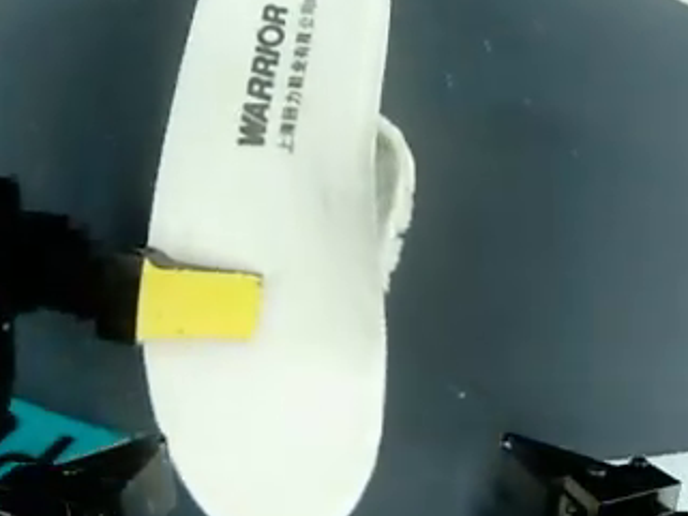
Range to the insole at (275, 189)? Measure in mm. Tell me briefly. 141 mm.
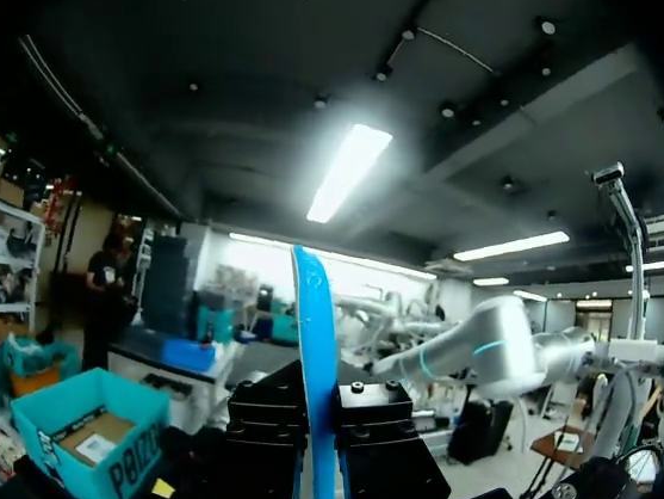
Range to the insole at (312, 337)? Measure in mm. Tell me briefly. 92 mm.
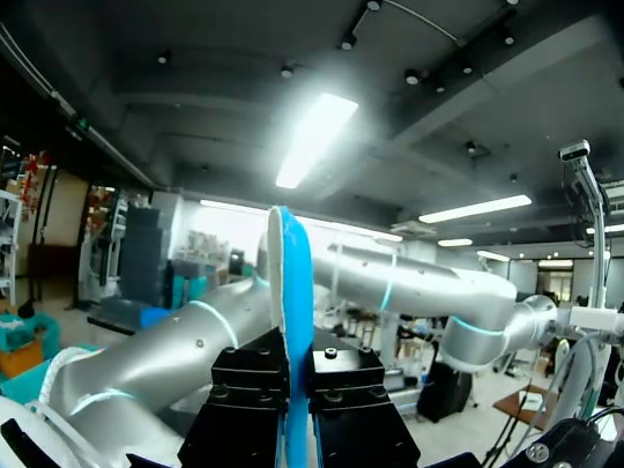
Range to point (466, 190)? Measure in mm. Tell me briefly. 3452 mm.
